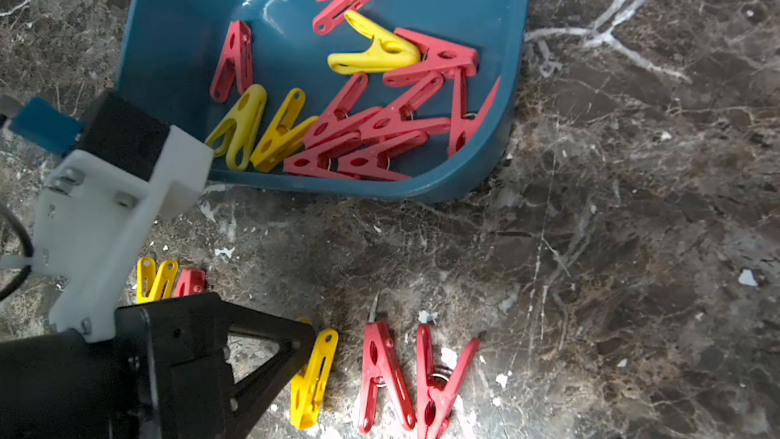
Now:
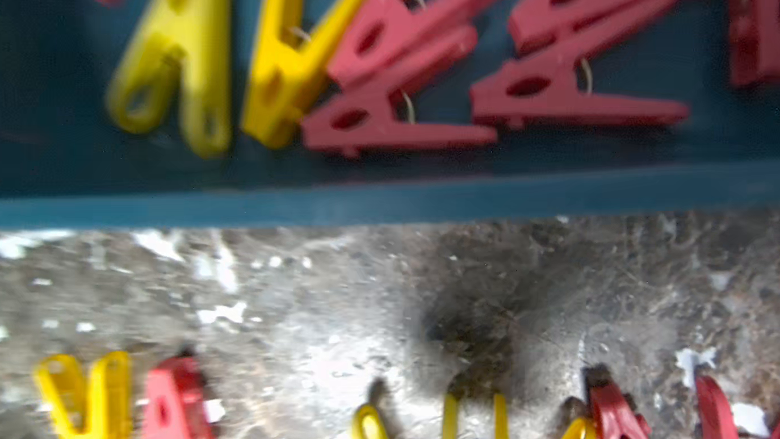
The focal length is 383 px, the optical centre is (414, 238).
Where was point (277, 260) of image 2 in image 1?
[254, 229]
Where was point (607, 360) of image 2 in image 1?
[387, 310]
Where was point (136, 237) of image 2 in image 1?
[200, 207]
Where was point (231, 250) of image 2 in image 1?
[236, 220]
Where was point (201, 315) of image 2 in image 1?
[215, 251]
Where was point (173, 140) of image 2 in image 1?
[226, 163]
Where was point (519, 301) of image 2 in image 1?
[352, 269]
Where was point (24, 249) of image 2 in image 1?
hidden
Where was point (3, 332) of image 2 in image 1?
hidden
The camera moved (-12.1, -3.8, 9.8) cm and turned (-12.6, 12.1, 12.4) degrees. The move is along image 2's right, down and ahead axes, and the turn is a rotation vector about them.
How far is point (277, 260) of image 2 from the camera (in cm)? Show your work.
In image 1: (254, 229)
Lens distortion: small
Without the rotation = (254, 229) rotated by (12.6, -12.1, -12.4) degrees = (136, 187)
Parallax in x = 136 - 277 = -141 px
Pixels from centre = 136 - 414 = -278 px
Depth = (focal length · move right - pixels from centre · move ahead) / parallax = (383 · (-12.1) - (-278) · 9.8) / (-141) = (-4634.3 - (-2724.4)) / (-141) = -1909.9 / (-141) = 13.5 cm
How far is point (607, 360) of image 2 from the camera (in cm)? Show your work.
In image 1: (387, 310)
Lens distortion: small, but non-square pixels can throw off triangulation
Estimated depth ≈ 12.2 cm
